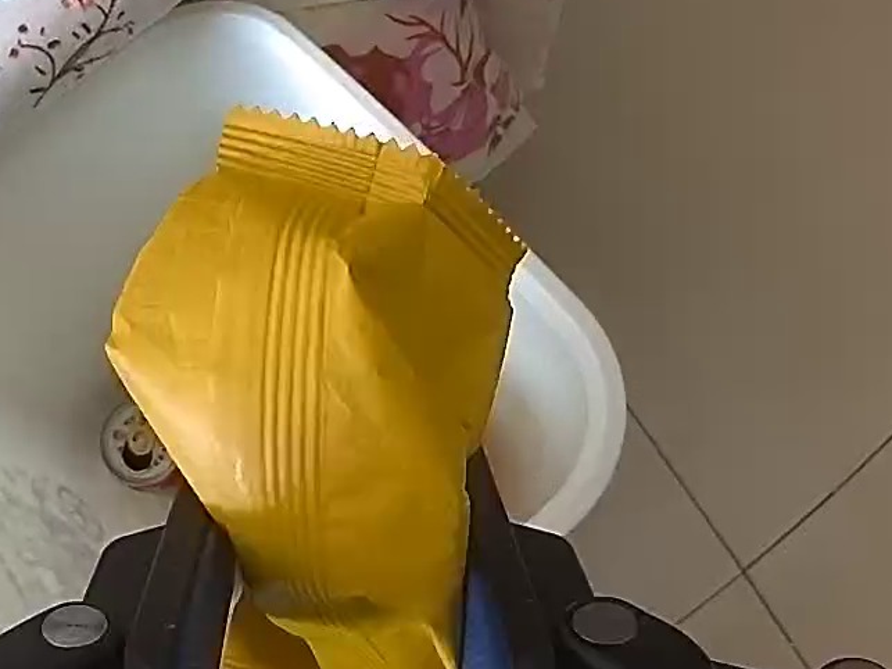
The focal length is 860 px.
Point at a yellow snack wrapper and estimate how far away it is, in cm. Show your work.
Location: (314, 319)
Opposite edges: (143, 411), (475, 448)
Apparent size = √((475 - 143)² + (448 - 411)²) = 334 px
Physical size ≈ 4.0 cm
Distance from the camera = focal length · physical size / apparent size = 860 · 4.0 / 334 = 10.3 cm
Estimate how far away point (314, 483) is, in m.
0.09
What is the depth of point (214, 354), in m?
0.10
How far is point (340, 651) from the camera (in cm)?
10.0
